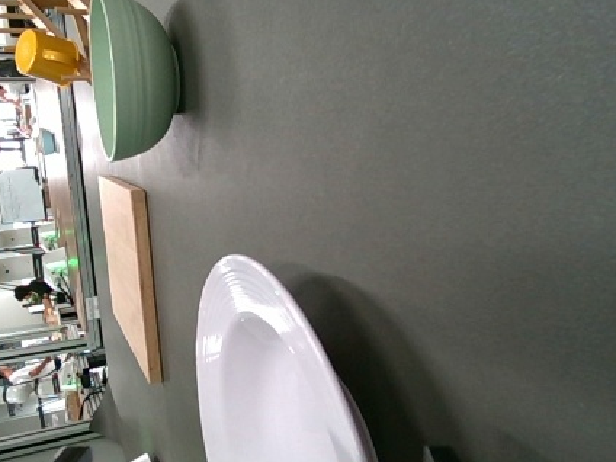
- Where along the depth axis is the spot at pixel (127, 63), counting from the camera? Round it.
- I'd estimate 41 centimeters.
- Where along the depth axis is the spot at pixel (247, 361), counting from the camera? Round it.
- I'd estimate 31 centimeters.
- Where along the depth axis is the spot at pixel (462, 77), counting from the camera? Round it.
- I'd estimate 17 centimeters.
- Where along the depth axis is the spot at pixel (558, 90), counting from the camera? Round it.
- I'd estimate 14 centimeters.
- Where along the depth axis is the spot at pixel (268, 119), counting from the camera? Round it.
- I'd estimate 30 centimeters.
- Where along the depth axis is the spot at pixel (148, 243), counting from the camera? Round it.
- I'd estimate 65 centimeters.
